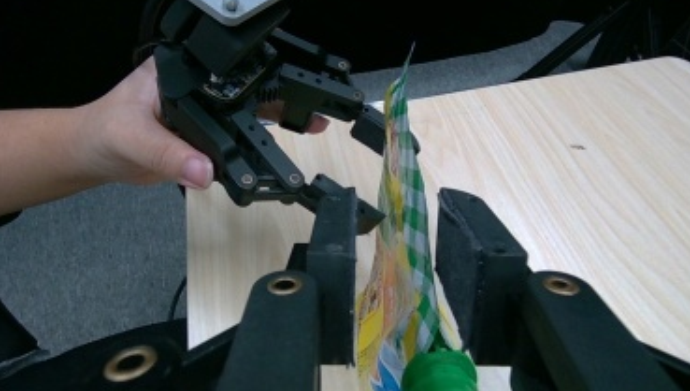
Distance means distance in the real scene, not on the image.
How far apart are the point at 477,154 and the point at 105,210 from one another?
1072 millimetres

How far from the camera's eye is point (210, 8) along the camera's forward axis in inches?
6.49

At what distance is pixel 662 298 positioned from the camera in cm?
29.9

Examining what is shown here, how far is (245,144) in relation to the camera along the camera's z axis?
20.3 cm

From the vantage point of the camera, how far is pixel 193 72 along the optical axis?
0.197 metres

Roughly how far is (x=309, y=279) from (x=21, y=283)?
4.045 ft

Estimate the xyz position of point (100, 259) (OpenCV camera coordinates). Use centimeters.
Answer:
(-61.4, 16.0, 104.1)

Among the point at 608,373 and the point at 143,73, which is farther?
the point at 143,73

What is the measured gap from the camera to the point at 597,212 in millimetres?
348

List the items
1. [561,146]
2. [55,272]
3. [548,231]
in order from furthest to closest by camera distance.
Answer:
[55,272], [561,146], [548,231]

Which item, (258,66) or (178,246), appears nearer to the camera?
(258,66)

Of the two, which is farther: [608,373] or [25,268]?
[25,268]

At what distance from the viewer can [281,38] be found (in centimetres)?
23.3

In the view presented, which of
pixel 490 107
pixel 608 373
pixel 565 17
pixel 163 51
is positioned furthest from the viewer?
pixel 565 17

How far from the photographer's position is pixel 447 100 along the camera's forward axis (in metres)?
0.443

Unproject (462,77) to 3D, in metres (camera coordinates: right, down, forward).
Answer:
(0.409, -0.408, 1.388)

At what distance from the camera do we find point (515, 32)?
1354 mm

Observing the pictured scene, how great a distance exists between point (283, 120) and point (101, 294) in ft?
3.120

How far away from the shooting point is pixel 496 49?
4.595 feet

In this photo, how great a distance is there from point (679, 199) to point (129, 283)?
106.9 cm

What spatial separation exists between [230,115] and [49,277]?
1.074m

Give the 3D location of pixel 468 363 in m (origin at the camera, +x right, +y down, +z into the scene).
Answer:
(0.025, 0.034, 0.080)

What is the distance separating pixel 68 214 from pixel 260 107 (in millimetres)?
1123
